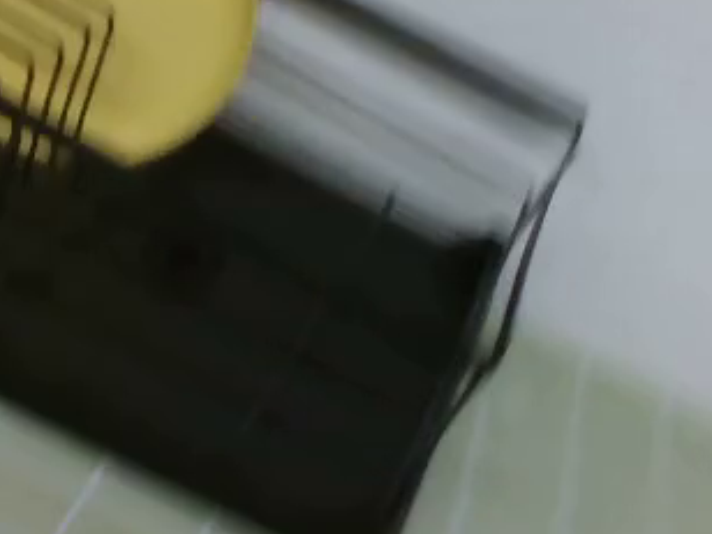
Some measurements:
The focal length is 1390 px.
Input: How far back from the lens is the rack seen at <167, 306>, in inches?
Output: roughly 22.5 inches
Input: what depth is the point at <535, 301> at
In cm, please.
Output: roughly 73.8 centimeters
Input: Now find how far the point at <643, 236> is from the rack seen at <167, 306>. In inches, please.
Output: roughly 10.4 inches
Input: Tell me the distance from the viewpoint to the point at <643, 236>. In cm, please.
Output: roughly 71.0 centimeters
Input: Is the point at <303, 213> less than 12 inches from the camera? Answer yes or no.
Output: no
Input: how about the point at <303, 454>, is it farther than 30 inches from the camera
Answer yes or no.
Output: no
